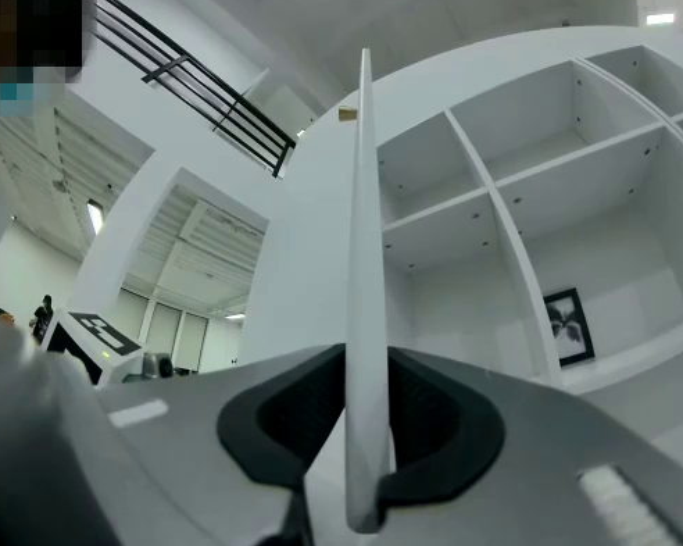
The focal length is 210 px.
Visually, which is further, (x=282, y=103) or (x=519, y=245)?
(x=282, y=103)

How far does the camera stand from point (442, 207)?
1.100ft

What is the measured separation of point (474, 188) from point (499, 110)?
23.6cm

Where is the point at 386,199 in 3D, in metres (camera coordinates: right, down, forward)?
(0.141, -0.233, 0.624)

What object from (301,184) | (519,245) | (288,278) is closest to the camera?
(519,245)

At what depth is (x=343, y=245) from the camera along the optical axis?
879 millimetres

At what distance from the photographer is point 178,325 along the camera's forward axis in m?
5.175

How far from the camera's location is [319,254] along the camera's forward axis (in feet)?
3.182

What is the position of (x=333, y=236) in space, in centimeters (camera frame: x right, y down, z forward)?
(-3.6, -16.4, 94.6)

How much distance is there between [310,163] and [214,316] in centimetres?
574.2

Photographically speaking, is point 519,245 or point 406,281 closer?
point 519,245

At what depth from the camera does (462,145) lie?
0.362m

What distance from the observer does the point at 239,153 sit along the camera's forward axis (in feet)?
4.845

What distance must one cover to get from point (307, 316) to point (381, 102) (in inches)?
58.22

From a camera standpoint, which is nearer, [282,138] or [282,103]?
[282,138]

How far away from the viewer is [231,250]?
7.991ft

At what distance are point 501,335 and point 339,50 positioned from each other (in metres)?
4.534

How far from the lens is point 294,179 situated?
159.7 cm

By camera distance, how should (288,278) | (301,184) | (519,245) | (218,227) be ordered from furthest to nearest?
(218,227) → (301,184) → (288,278) → (519,245)

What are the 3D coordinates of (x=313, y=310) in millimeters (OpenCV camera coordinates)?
(-117, 154, 862)

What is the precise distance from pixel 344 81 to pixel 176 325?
23.672 feet

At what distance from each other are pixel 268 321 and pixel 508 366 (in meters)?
1.022

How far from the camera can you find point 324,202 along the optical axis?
112.3 cm
